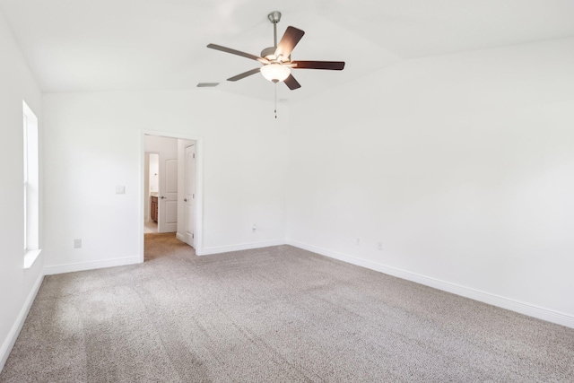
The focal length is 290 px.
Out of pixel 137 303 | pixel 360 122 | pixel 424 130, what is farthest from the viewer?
pixel 360 122

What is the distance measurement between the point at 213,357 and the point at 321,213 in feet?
11.3

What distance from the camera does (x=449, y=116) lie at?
3555mm

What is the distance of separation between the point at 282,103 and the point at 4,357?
524cm

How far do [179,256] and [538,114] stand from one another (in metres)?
5.14

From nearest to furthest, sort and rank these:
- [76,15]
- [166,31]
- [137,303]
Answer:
[76,15] → [166,31] → [137,303]

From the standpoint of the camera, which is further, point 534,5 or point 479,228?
point 479,228

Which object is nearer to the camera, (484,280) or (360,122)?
(484,280)

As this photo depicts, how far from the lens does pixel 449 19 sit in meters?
2.67

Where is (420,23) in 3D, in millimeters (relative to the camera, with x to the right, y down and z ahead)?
(1285, -1618, 2842)

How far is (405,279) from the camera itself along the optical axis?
3.98 meters

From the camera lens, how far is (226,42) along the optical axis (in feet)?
10.4

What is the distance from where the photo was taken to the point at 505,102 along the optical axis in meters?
3.13

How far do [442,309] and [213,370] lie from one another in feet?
7.76

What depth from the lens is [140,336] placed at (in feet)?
8.05

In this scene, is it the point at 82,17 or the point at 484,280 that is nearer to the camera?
the point at 82,17

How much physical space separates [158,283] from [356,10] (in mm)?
3750

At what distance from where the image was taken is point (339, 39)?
3.30 m

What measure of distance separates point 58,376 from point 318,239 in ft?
13.2

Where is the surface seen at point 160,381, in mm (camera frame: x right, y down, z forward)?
(-822, 1232, 1908)

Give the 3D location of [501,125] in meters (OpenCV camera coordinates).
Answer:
(2.30, -0.71, 3.15)

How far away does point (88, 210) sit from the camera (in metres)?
4.20

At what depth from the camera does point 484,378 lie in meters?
2.01
